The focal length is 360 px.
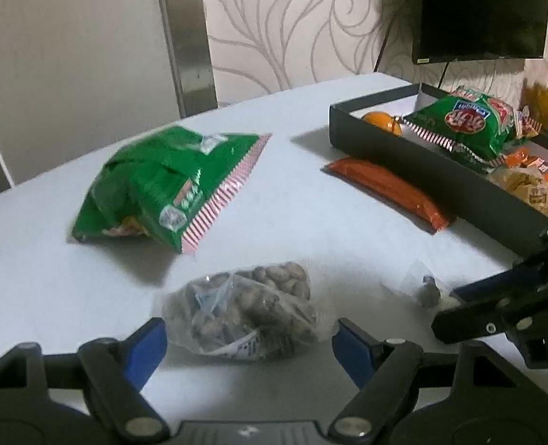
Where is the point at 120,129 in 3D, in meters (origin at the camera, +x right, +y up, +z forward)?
(-0.218, 0.137, 0.468)

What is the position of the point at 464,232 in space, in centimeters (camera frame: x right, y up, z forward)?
(14.5, -0.6, 24.4)

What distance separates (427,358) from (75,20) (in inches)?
19.45

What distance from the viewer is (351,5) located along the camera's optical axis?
1.987 ft

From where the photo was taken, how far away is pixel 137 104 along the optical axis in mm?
462

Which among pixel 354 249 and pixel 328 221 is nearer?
pixel 354 249

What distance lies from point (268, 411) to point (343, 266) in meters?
0.106

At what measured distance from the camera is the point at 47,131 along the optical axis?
0.407 metres

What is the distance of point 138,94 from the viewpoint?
0.455 meters

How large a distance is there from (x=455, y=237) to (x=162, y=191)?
0.205m

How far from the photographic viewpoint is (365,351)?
0.350 feet

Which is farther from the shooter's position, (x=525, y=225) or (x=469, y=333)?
(x=525, y=225)

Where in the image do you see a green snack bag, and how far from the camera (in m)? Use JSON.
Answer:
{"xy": [167, 182], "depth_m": 0.204}

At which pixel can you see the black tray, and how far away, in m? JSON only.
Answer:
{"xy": [436, 173], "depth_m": 0.258}

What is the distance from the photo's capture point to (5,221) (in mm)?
288

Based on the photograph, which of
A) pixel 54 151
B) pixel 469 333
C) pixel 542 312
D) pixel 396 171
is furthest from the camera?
pixel 54 151

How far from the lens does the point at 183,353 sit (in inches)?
7.02

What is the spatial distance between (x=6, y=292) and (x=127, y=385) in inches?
8.71

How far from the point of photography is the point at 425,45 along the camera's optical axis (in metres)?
0.649
